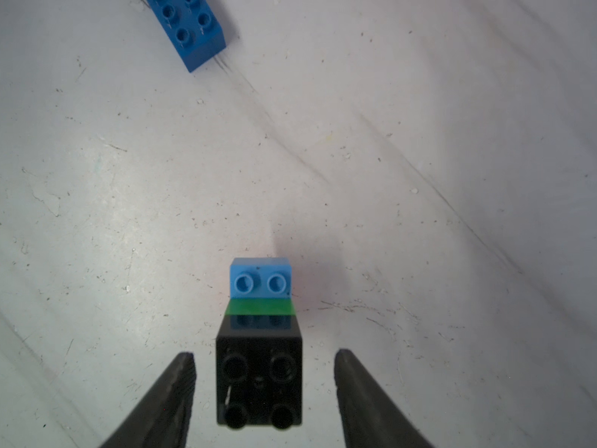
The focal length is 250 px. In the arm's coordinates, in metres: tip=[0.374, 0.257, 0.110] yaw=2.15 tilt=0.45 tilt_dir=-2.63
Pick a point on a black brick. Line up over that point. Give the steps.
Black brick: pixel (258, 375)
Spot straight below the gripper: (263, 366)
Offset right in the image ≈ -0.002 m
Offset up in the image ≈ -0.003 m
Image right, in the arm's axes = (cos(yaw), sin(yaw)) = (cos(2.15), sin(2.15)) = (-0.547, 0.837)
Image up, in the arm's axes = (-sin(yaw), cos(yaw)) = (-0.837, -0.547)
Move = offset right × image right + offset up × image up = -0.002 × (-0.547, 0.837) + (-0.003) × (-0.837, -0.547) = (0.004, 0.000) m
Goal = tip + move = (0.374, 0.257) + (0.004, 0.000) = (0.378, 0.257) m
Length of the move = √(0.004² + 0.000²) = 0.004 m
Already lined up (within 0.02 m)? 0.004 < 0.02, so yes
